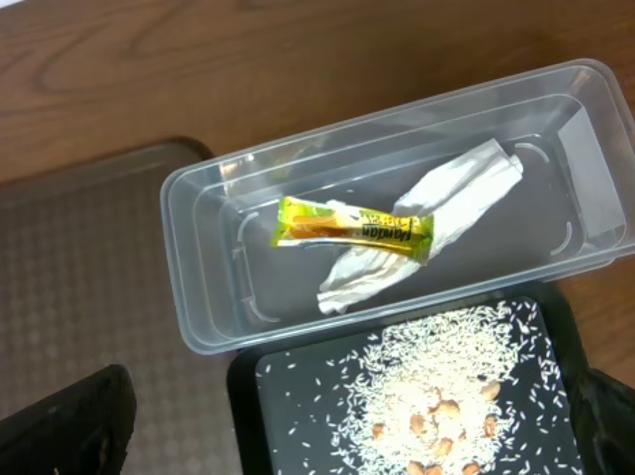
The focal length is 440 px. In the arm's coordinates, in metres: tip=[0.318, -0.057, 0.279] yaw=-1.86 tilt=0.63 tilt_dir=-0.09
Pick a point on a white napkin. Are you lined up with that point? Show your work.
White napkin: pixel (462, 189)
Spot straight below the gripper: (395, 349)
Error right in the picture ≈ 0.056 m
Error up in the picture ≈ 0.130 m
Picture right, in the arm's axes = (cos(yaw), sin(yaw)) = (cos(-1.86), sin(-1.86)) = (-0.285, -0.958)
Picture up, in the arm's axes = (-sin(yaw), cos(yaw)) = (0.958, -0.285)
Move = error right × picture right + error up × picture up = 0.056 × (-0.285, -0.958) + 0.130 × (0.958, -0.285) = (0.109, -0.091) m
Target = tip + move = (0.318, -0.057) + (0.109, -0.091) = (0.427, -0.148) m
Length of the move = √(0.109² + (-0.091)²) = 0.142 m
Lined up (within 0.02 m)? 0.142 ≥ 0.02, so no
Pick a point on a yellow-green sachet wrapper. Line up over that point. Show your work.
Yellow-green sachet wrapper: pixel (316, 224)
Spot straight below the gripper: (395, 349)
Error right in the picture ≈ -0.064 m
Error up in the picture ≈ 0.102 m
Picture right, in the arm's axes = (cos(yaw), sin(yaw)) = (cos(-1.86), sin(-1.86)) = (-0.285, -0.958)
Picture up, in the arm's axes = (-sin(yaw), cos(yaw)) = (0.958, -0.285)
Move = error right × picture right + error up × picture up = -0.064 × (-0.285, -0.958) + 0.102 × (0.958, -0.285) = (0.116, 0.032) m
Target = tip + move = (0.318, -0.057) + (0.116, 0.032) = (0.434, -0.025) m
Length of the move = √(0.116² + 0.032²) = 0.120 m
Lined up before moving (within 0.02 m)? 0.120 ≥ 0.02, so no
